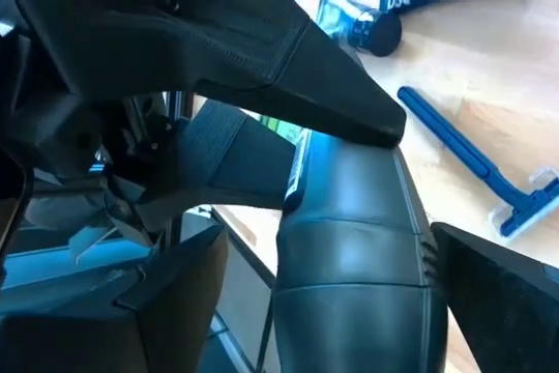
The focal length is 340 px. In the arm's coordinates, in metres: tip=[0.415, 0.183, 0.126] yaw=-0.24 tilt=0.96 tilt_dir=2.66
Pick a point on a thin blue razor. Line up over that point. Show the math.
Thin blue razor: pixel (482, 155)
Spot straight below the gripper: (506, 201)
Gap right in the image ≈ -0.015 m
Gap up in the image ≈ 0.023 m
Image right, in the arm's axes = (cos(yaw), sin(yaw)) = (cos(-0.24), sin(-0.24)) = (0.971, -0.238)
Image up, in the arm's axes = (-sin(yaw), cos(yaw)) = (0.238, 0.971)
Move = gap right × image right + gap up × image up = -0.015 × (0.971, -0.238) + 0.023 × (0.238, 0.971) = (-0.009, 0.026) m
Target = tip + move = (0.415, 0.183) + (-0.009, 0.026) = (0.406, 0.209) m
Length of the move = √((-0.009)² + 0.026²) = 0.028 m
Lined up before the move (within 0.02 m)? 0.028 ≥ 0.02, so no
